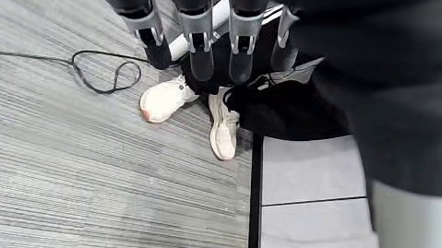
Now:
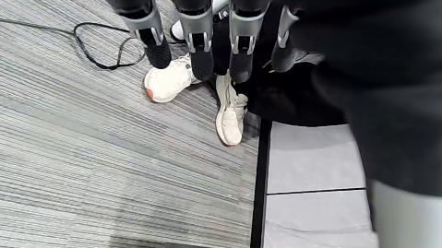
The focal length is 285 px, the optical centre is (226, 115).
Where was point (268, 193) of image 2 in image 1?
[262, 204]
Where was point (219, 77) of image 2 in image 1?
[211, 96]
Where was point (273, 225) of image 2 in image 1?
[269, 236]
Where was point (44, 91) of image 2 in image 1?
[45, 118]
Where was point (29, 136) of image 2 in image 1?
[32, 163]
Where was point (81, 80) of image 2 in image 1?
[80, 106]
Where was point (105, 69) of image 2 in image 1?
[102, 94]
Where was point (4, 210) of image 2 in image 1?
[11, 235]
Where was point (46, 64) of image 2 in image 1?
[47, 92]
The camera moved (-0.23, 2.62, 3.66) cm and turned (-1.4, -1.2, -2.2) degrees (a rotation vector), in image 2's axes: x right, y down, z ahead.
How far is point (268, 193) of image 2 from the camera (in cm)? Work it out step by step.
Same point in image 1: (262, 204)
Lens distortion: small
With the camera's turn undone = (262, 204) rotated by (1.4, 1.2, 2.2) degrees = (264, 198)
Parallax in y = 198 − 193 = 5 px, too small to triangulate
Estimated depth ≈ 86.2 cm
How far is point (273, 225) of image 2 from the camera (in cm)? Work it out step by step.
Same point in image 1: (269, 236)
Lens distortion: small
With the camera's turn undone = (269, 236) rotated by (1.4, 1.2, 2.2) degrees = (270, 230)
Parallax in y = 230 − 225 = 5 px, too small to triangulate
Estimated depth ≈ 80.6 cm
